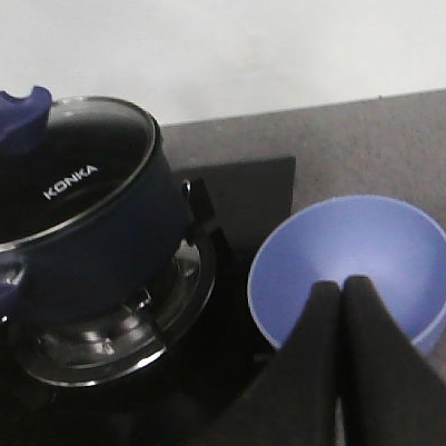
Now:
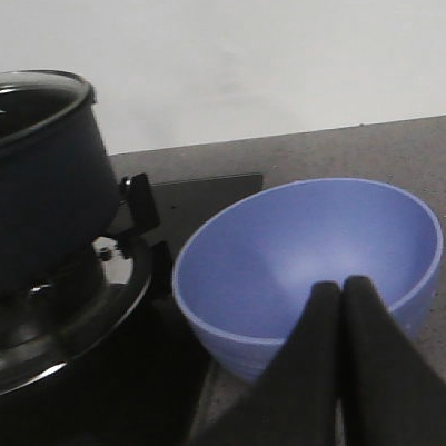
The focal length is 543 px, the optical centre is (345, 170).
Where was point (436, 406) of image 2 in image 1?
on the gripper
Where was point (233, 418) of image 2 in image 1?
on the gripper
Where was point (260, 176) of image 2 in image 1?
[293, 159]
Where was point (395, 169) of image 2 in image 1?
[413, 153]
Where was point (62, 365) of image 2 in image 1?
[163, 350]
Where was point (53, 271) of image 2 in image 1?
[149, 286]
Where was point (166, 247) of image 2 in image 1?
[222, 235]
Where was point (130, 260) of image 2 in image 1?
[195, 249]
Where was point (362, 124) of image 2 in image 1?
[380, 96]
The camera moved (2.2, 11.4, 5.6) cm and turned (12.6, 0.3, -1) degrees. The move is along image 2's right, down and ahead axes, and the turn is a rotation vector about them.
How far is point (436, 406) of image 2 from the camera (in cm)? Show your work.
Same point in image 1: it moves with the camera, so can't triangulate
Depth by eye ≈ 6.9 cm
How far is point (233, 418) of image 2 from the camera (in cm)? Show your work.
Same point in image 1: it moves with the camera, so can't triangulate
Depth by eye ≈ 6.7 cm
